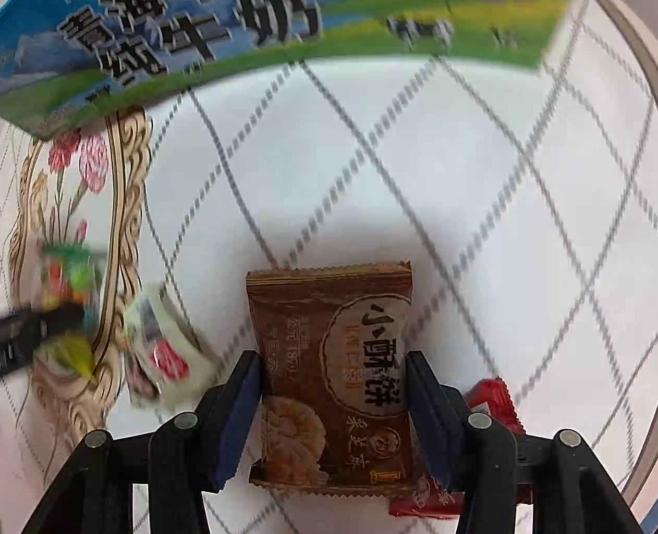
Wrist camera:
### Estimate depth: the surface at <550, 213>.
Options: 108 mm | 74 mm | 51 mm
108 mm

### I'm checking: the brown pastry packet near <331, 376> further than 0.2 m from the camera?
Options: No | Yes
No

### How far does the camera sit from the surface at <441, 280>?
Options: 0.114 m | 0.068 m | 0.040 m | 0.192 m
0.114 m

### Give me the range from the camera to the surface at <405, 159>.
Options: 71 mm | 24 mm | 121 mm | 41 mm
121 mm

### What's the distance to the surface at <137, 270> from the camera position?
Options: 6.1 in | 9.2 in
6.1 in

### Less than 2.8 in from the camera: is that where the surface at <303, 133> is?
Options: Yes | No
No

